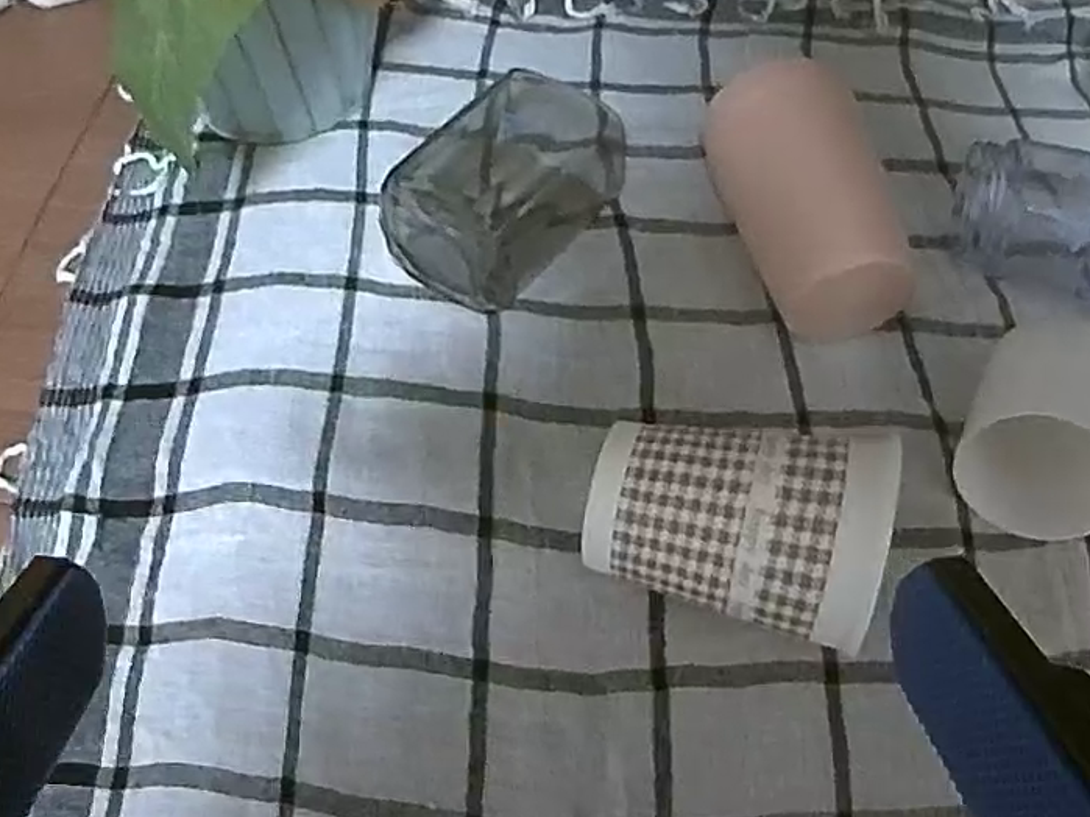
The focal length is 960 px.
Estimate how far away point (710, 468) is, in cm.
28.4
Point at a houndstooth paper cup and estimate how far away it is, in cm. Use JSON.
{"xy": [755, 524], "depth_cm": 27.1}
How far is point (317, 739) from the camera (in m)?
0.282
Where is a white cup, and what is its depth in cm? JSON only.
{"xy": [1040, 460], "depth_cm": 30.3}
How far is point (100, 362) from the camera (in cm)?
38.4
